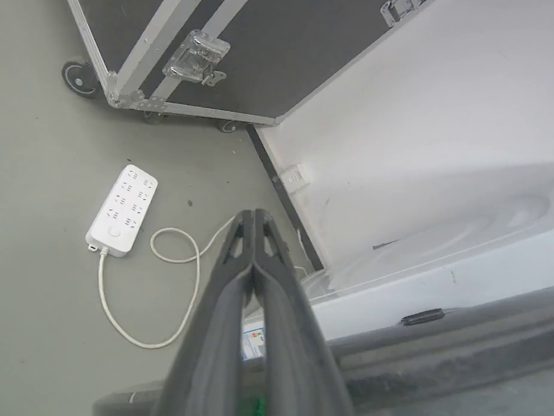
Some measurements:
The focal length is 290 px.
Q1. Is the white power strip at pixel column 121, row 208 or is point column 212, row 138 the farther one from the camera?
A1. Point column 212, row 138.

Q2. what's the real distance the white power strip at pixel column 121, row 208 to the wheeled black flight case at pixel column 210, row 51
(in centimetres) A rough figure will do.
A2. 42 cm.

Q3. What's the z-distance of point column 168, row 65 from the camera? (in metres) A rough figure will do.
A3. 0.62 m.

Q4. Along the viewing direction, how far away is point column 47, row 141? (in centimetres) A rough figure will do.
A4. 64 cm.

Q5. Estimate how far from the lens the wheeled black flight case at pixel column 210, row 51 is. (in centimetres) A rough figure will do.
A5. 65 cm.

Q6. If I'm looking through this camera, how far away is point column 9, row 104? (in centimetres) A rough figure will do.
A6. 60 cm.

